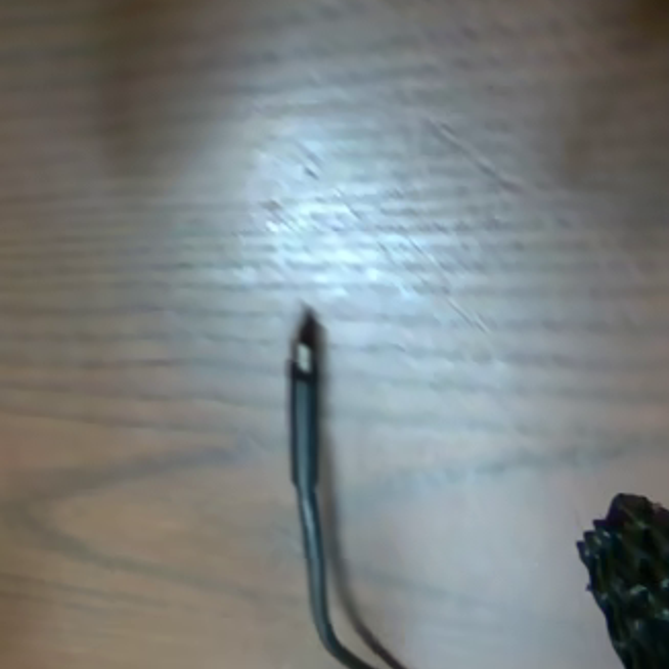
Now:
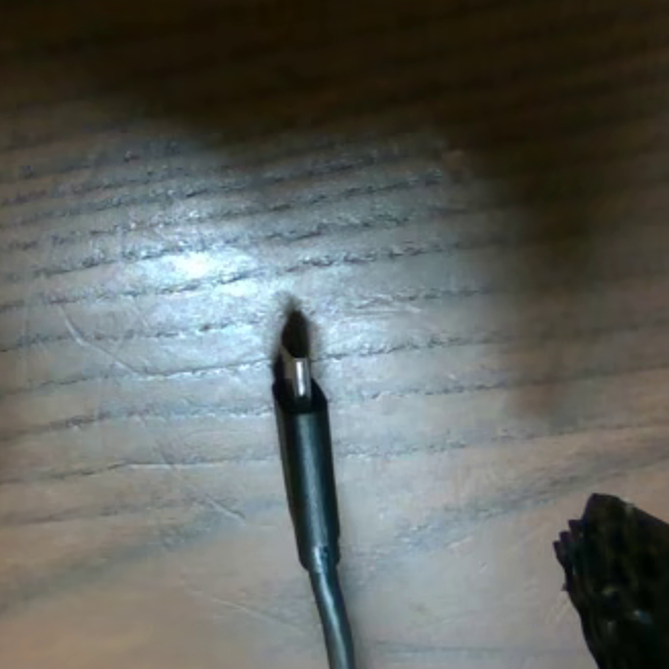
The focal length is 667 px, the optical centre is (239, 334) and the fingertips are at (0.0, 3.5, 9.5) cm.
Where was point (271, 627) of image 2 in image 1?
[277, 537]
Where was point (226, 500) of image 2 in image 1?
[254, 434]
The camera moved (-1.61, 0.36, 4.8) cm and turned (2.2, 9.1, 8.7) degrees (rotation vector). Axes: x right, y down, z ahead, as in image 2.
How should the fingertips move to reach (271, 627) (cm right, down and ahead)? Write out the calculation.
Same point in image 1: (277, 537)
Lens distortion: small
With the camera's turn undone = (277, 537) rotated by (-2.2, -9.1, -8.7) degrees = (204, 565)
Disparity in x = 204 - 271 = -67 px
Pixels from centre = 204 - 239 = -35 px
Depth = (focal length × move right - pixels from centre × move ahead) / disparity = (667 × (-1.61) - (-35) × 4.8) / (-67) = (-1073.87 - (-168)) / (-67) = -905.87 / (-67) = 13.5 cm
Right of the camera = (x - centre x) × depth / focal length = (271 - 239) × 13.5 / 667 = 0.6 cm
Down from the camera = (y - centre y) × depth / focal length = (627 - 334) × 13.5 / 667 = 5.9 cm
From the fingertips = (right, down, depth) - fingertips = (0.6, 5.9, 13.5) - (0.0, 3.5, 9.5) = (0.6, 2.4, 4.0) cm
Between the fingers? no
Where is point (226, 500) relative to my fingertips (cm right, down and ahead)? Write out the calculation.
Same point in image 1: (254, 434)
Lens distortion: small
With the camera's turn undone = (254, 434) rotated by (-2.2, -9.1, -8.7) degrees = (165, 466)
Disparity in x = 165 - 226 = -61 px
Pixels from centre = 165 - 239 = -74 px
Depth = (focal length × move right - pixels from centre × move ahead) / disparity = (667 × (-1.61) - (-74) × 4.8) / (-61) = (-1073.87 - (-355.2)) / (-61) = -718.67 / (-61) = 11.8 cm
Right of the camera = (x - centre x) × depth / focal length = (226 - 239) × 11.8 / 667 = -0.2 cm
Down from the camera = (y - centre y) × depth / focal length = (500 - 334) × 11.8 / 667 = 2.9 cm
From the fingertips = (right, down, depth) - fingertips = (-0.2, 2.9, 11.8) - (0.0, 3.5, 9.5) = (-0.2, -0.6, 2.3) cm
Between the fingers? no
